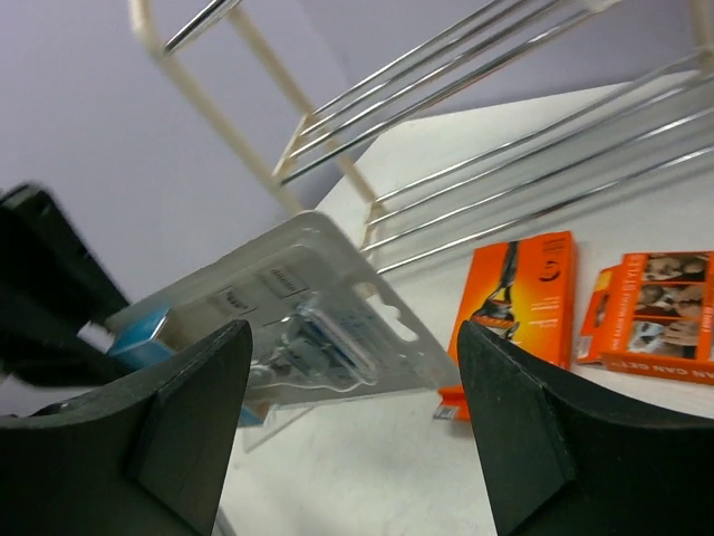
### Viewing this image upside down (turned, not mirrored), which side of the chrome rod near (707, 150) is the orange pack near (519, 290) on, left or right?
right

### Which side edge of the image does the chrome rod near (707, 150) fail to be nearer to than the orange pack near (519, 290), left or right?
left

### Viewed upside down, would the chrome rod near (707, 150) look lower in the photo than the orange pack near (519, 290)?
yes

